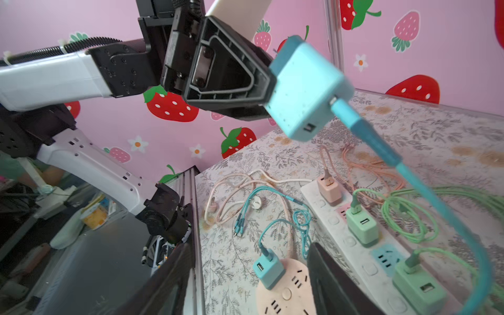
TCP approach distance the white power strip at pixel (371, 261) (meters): 0.101
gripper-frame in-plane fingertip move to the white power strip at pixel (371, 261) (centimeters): 18.3 to the right, 16.3 down
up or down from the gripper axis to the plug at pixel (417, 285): down
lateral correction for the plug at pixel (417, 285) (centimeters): 18.5 to the right
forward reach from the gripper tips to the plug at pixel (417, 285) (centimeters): 4.7
